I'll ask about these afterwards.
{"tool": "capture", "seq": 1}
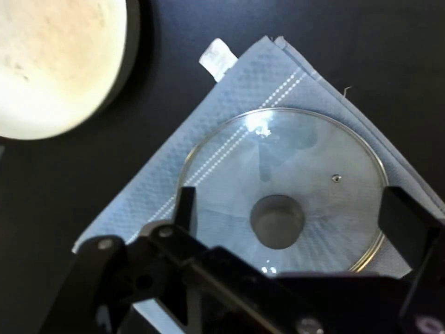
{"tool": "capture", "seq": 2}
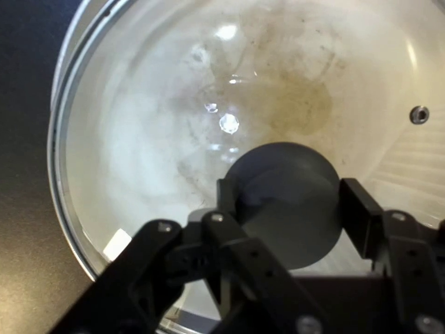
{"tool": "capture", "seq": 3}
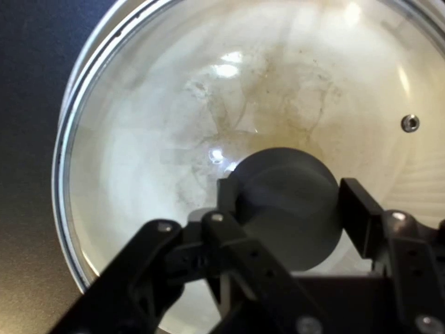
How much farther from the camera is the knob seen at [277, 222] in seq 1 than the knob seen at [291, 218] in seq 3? 249mm
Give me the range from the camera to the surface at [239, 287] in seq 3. 91mm
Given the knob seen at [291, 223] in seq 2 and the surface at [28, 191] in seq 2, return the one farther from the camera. the surface at [28, 191] in seq 2
